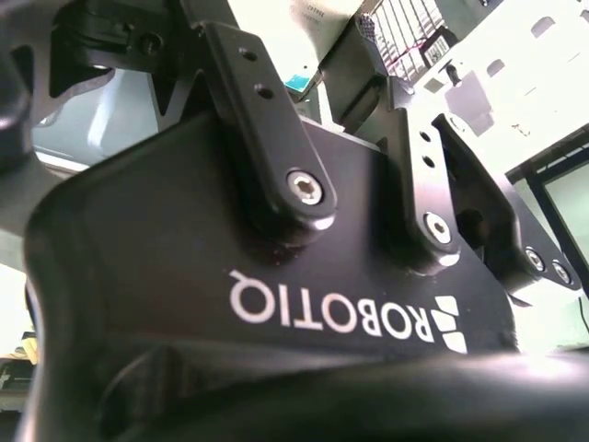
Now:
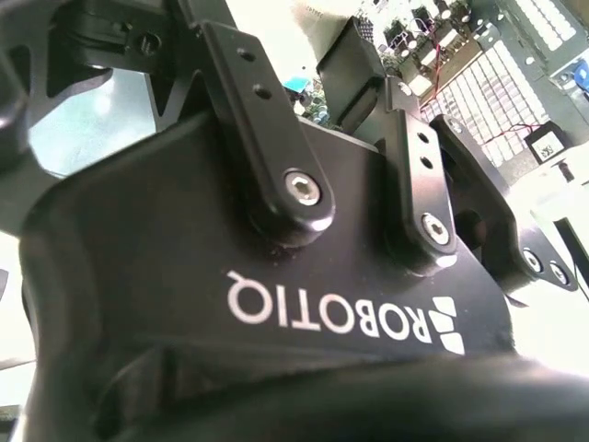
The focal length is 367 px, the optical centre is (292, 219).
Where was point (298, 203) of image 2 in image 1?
moved
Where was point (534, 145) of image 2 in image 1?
[427, 50]
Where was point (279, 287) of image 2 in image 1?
moved
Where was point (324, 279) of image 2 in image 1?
moved
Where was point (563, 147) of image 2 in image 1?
[449, 46]
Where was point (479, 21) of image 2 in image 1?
out of view
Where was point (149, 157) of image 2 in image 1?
on the gripper
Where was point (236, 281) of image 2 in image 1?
moved
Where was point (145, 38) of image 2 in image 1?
moved
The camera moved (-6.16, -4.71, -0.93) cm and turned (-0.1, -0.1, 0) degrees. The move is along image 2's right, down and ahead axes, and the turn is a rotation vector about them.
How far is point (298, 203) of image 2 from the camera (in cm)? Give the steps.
Match in image 1: it moved, so can't triangulate
Estimated depth ≈ 7.2 cm
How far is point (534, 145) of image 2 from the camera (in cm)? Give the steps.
Match in image 1: (427, 50)
Lens distortion: small
Without the rotation = (427, 50) rotated by (0.1, 0.1, 0) degrees = (428, 49)
Shift in x = 428 - 534 = -106 px
Pixels from centre = 428 - 292 = 136 px
Depth = (focal length * move right - pixels from centre * move ahead) / shift = (367 * (-6.16) - 136 * (-0.93)) / (-106) = (-2260.72 - (-126.48)) / (-106) = -2134.24 / (-106) = 20.1 cm
